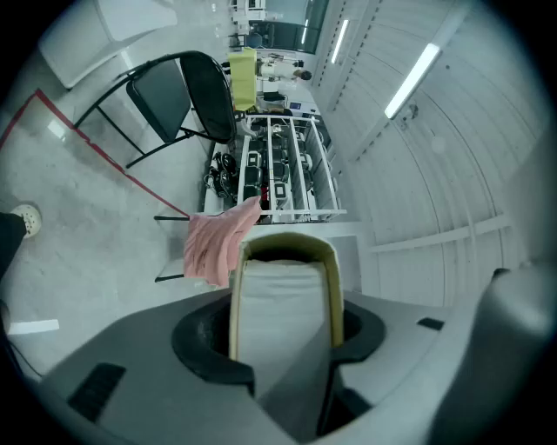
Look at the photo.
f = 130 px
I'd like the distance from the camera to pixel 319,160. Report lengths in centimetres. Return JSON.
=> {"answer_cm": 207.2}
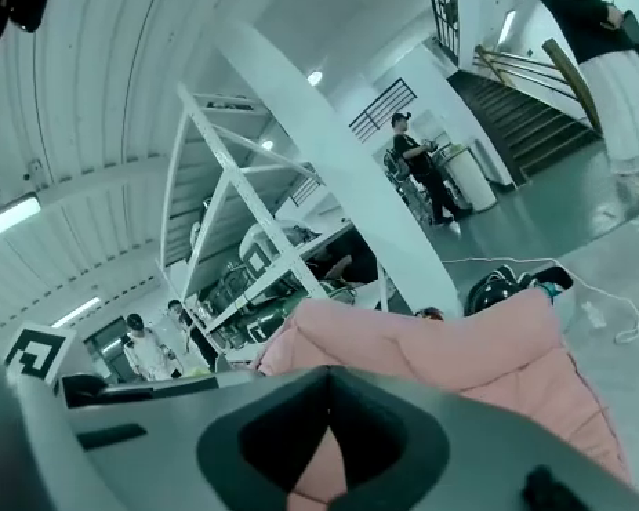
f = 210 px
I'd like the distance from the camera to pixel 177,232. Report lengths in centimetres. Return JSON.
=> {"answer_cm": 165.9}
